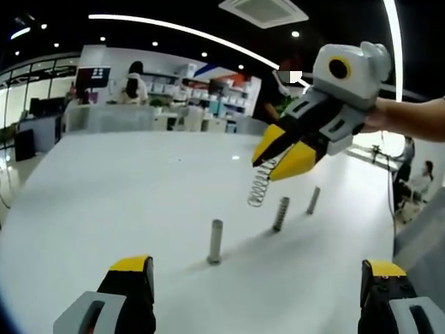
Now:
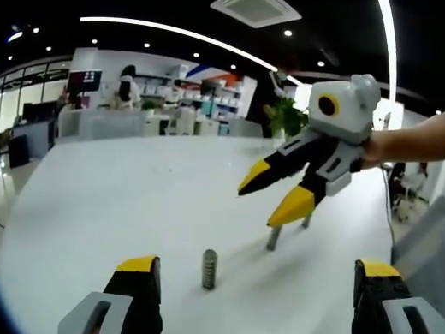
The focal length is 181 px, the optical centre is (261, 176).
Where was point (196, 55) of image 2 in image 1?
[204, 54]
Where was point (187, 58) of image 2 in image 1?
[195, 57]
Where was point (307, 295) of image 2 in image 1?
[312, 276]
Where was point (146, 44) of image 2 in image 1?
[155, 43]
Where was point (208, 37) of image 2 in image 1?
[216, 37]
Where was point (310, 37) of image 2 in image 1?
[316, 38]
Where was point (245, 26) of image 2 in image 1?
[253, 27]
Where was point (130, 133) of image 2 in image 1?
[138, 127]
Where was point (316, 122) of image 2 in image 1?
moved
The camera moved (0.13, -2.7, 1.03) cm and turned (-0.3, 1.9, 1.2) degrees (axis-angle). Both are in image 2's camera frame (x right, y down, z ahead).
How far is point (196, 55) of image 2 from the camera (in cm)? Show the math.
Match in image 1: (204, 54)
Lens distortion: too large to triangulate
Depth ≈ 409.7 cm
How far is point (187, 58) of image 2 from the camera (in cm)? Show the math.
Match in image 1: (195, 57)
Lens distortion: too large to triangulate
Depth ≈ 400.6 cm
